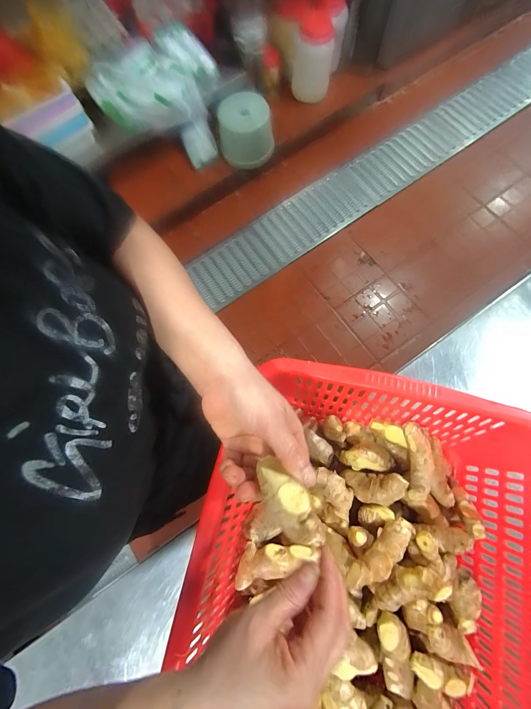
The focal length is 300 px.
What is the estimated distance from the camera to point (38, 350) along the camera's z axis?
192mm

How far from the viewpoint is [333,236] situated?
148.8 centimetres

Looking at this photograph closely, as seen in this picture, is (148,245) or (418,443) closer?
(148,245)

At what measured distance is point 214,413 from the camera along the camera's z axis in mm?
261

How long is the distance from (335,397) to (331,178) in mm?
1580

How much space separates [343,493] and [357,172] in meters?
1.688

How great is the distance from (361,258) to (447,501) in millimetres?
1298

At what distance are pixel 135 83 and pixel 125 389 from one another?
1.566 m

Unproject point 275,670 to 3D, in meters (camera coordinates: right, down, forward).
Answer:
(0.006, 0.189, 0.182)

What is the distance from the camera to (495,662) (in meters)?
0.301

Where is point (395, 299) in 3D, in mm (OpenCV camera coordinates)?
(595, -252, 1382)

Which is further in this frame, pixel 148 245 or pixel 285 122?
pixel 285 122

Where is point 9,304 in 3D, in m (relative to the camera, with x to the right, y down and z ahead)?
(-0.152, -0.030, 0.180)

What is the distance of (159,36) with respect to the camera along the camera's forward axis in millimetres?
1207

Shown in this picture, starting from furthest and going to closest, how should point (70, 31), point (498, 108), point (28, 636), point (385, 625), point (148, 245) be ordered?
point (498, 108)
point (70, 31)
point (385, 625)
point (148, 245)
point (28, 636)

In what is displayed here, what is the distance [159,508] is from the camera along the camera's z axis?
397 mm

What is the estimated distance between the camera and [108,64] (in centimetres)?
116.3

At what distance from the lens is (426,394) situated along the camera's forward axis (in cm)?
31.2

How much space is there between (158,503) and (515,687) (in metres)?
0.403

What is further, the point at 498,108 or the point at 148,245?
the point at 498,108

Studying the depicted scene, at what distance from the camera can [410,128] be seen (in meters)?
1.617

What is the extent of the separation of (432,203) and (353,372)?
1615mm

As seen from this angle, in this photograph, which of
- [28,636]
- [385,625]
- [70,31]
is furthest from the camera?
[70,31]
